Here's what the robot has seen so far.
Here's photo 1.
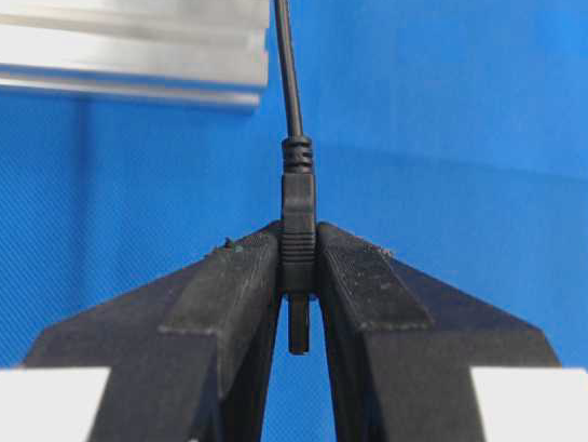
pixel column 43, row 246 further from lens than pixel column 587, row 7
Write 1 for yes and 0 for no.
0
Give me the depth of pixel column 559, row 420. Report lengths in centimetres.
Somewhere near 6.4 cm.
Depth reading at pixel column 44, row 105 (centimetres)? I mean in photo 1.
Roughly 21.5 cm.
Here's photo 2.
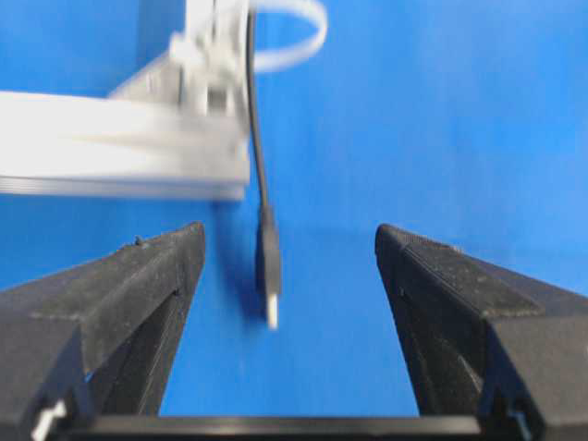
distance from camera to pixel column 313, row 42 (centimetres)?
28.5 cm from the camera.
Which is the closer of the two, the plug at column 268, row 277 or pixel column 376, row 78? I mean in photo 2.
the plug at column 268, row 277
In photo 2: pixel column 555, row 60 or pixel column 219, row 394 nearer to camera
Looks like pixel column 219, row 394.
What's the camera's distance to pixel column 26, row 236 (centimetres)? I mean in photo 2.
I'd estimate 23.6 cm.
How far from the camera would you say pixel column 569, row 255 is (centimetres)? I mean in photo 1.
Around 24.1 cm.
